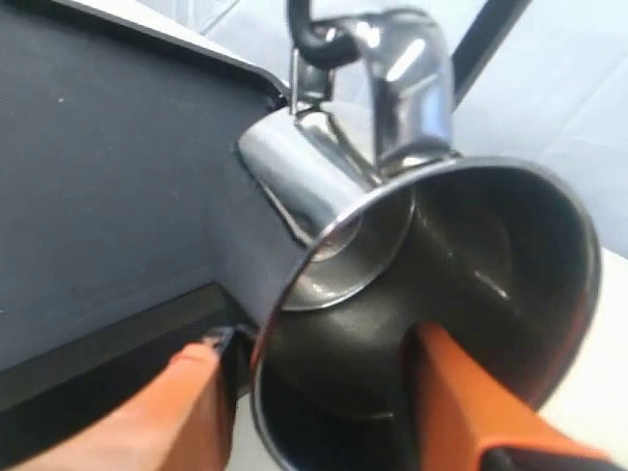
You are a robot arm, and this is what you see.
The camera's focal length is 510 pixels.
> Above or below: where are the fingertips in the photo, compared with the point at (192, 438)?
above
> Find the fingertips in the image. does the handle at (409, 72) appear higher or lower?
higher
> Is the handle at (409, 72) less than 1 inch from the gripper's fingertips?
nope
